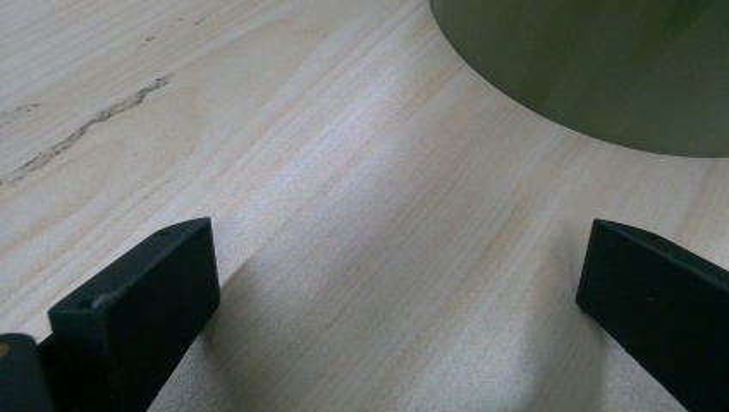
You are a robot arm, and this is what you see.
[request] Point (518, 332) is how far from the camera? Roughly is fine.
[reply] ~0.09 metres
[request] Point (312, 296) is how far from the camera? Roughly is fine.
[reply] ~0.10 metres
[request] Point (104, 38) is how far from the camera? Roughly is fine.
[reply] ~0.14 metres
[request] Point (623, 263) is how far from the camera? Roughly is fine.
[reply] ~0.07 metres
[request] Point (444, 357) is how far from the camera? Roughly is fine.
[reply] ~0.09 metres
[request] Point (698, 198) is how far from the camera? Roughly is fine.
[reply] ~0.11 metres
